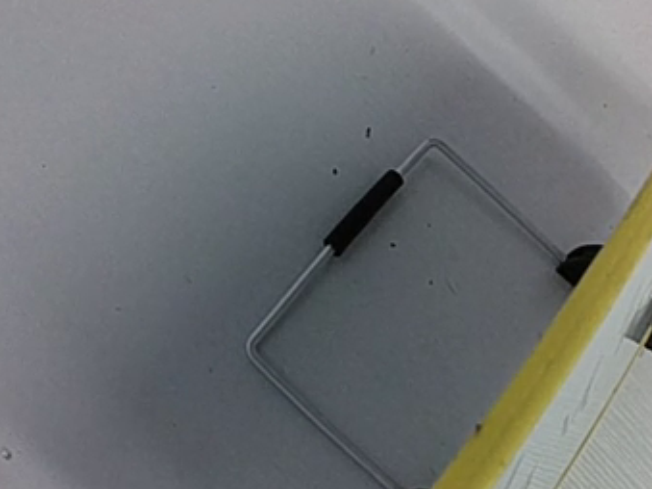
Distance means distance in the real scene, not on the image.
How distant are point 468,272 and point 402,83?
0.376 feet

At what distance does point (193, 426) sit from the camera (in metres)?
0.262

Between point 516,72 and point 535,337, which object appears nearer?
point 535,337

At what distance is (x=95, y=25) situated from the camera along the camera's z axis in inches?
12.92

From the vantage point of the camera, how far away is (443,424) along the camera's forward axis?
11.36 inches

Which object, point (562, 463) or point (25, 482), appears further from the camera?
point (562, 463)

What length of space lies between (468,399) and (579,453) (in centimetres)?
6.7

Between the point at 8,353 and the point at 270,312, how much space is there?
0.117m

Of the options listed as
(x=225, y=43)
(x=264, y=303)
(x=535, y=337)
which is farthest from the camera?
(x=225, y=43)

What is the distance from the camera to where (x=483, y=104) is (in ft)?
1.212

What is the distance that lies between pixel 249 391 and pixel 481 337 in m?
0.116

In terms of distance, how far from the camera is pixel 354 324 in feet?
0.976

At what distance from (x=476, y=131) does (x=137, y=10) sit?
0.201 m

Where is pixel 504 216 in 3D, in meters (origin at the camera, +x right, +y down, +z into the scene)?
(0.095, -0.016, 0.342)

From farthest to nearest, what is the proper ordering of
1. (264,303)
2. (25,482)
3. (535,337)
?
(535,337)
(264,303)
(25,482)

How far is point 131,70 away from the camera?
322 mm

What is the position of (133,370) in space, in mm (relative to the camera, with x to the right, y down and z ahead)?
(-82, 52, 265)

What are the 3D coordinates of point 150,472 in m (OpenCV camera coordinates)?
(-0.073, 0.091, 0.250)

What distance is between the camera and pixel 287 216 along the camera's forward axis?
310 mm

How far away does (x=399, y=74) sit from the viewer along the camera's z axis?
36.3 centimetres

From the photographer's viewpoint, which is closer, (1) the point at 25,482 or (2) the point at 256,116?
(1) the point at 25,482

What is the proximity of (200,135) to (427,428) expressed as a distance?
0.176 m

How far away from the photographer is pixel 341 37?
363 mm
